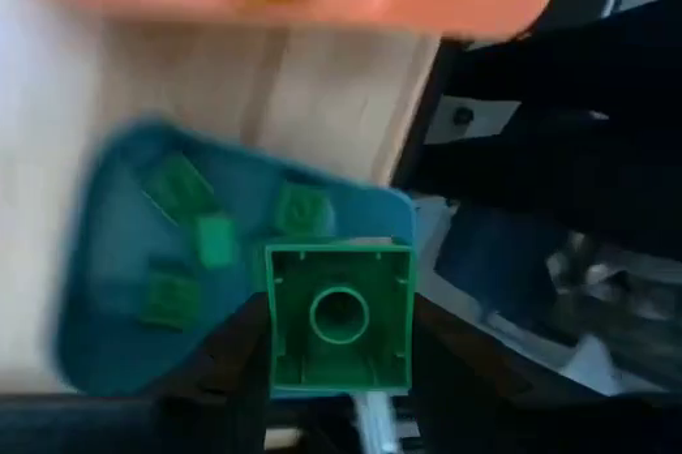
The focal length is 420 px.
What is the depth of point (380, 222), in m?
0.300
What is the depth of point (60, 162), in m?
0.247
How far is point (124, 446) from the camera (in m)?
0.036
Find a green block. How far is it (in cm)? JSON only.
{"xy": [172, 308], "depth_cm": 30.2}
